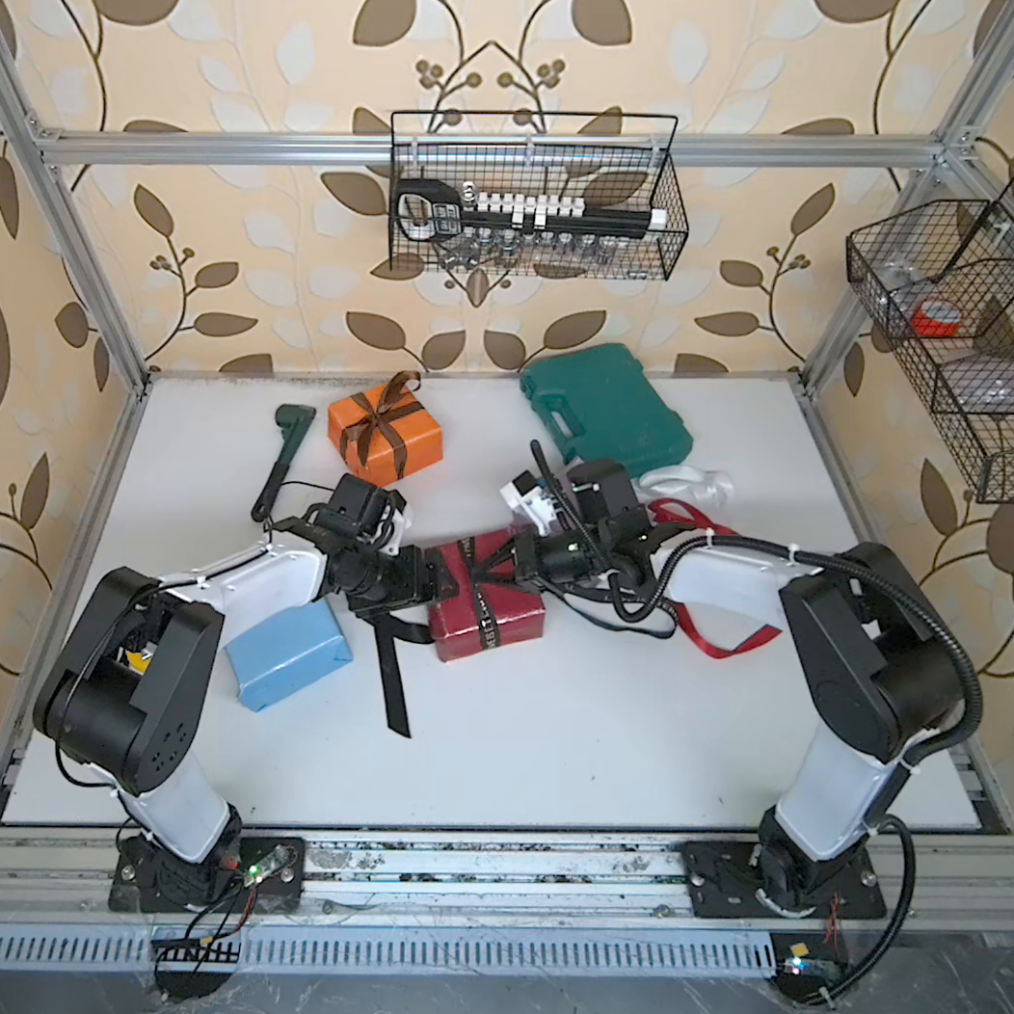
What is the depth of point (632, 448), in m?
1.055
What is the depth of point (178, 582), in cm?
52.5
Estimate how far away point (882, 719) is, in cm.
47.6
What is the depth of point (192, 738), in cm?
50.5
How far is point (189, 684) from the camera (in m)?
0.474
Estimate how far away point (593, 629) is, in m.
0.928
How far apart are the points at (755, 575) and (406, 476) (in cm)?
59.4
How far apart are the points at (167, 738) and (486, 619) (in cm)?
45.8
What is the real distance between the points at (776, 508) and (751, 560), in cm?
52.0
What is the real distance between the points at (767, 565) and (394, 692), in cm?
49.3
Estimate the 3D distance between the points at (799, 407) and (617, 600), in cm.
69.7
